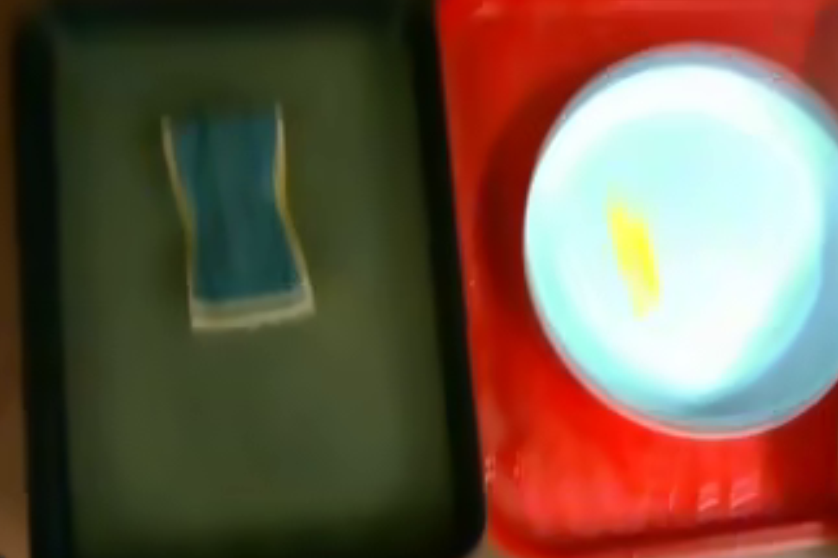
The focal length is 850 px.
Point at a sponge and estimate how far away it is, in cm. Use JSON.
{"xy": [237, 221], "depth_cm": 37.8}
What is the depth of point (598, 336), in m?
0.418
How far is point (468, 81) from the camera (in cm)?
42.9
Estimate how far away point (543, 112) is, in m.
0.433
